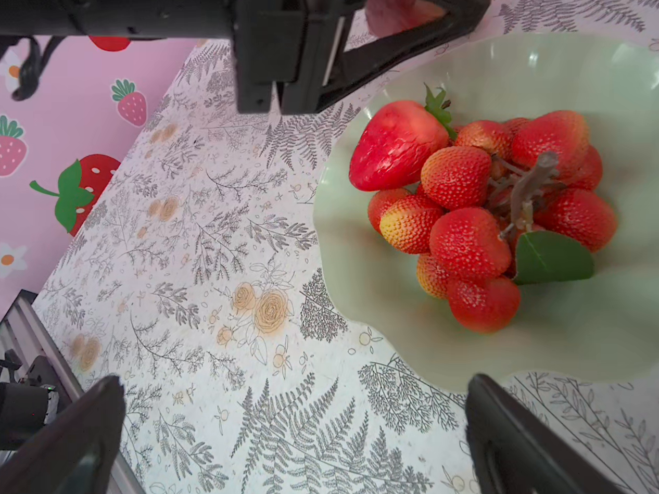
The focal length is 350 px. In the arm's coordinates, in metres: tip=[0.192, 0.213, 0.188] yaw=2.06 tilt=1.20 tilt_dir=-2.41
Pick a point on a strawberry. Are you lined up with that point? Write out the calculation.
Strawberry: at (393, 147)
Going straight down, the gripper lands at: (445, 446)
Gap right in the picture ≈ 0.025 m (measured in the arm's xy plane; from this camera angle, the point appears left of the landing spot)
Gap up in the picture ≈ 0.161 m
Picture right, in the arm's axes = (cos(yaw), sin(yaw)) = (cos(2.06), sin(2.06)) = (-0.470, 0.883)
Picture up, in the arm's axes = (-sin(yaw), cos(yaw)) = (-0.883, -0.470)
Move = gap right × picture right + gap up × picture up = 0.025 × (-0.470, 0.883) + 0.161 × (-0.883, -0.470) = (-0.154, -0.054) m
Goal = tip + move = (0.192, 0.213) + (-0.154, -0.054) = (0.038, 0.159) m
Length of the move = √((-0.154)² + (-0.054)²) = 0.163 m
Lined up (within 0.02 m)? 0.163 ≥ 0.02, so no
